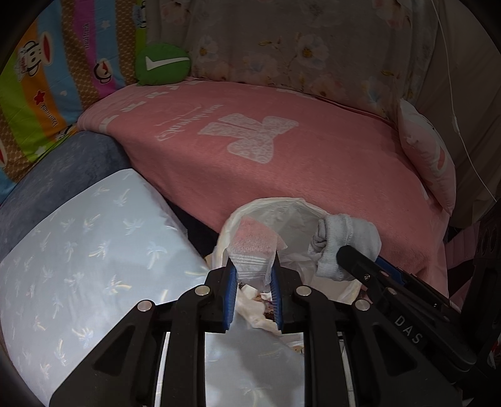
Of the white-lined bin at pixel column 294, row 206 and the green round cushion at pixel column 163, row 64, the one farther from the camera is the green round cushion.
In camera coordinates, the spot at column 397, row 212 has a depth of 34.2 cm.
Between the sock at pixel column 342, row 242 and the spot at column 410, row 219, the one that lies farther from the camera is the spot at column 410, row 219.
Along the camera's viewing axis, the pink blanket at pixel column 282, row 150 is 44.0 cm out.
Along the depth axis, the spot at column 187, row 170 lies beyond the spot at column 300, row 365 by 25.7 cm.
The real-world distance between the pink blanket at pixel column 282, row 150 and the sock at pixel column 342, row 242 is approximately 33.1 cm.
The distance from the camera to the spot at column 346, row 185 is 38.0 cm.
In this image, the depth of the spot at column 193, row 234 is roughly 58.3 cm.
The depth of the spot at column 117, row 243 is 27.8 cm.
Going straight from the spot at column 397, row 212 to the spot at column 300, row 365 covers 35.8 cm.
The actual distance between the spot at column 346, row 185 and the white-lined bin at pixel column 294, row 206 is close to 12.9 cm.
